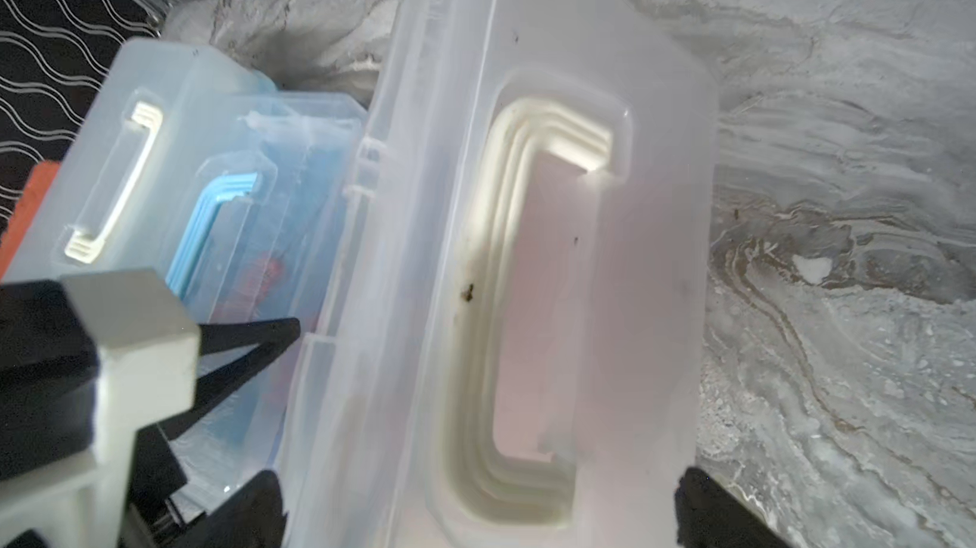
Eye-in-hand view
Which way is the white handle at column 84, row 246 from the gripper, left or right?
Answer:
Left
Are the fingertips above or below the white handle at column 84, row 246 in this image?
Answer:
Below
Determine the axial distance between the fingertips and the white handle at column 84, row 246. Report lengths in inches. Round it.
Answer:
9 in
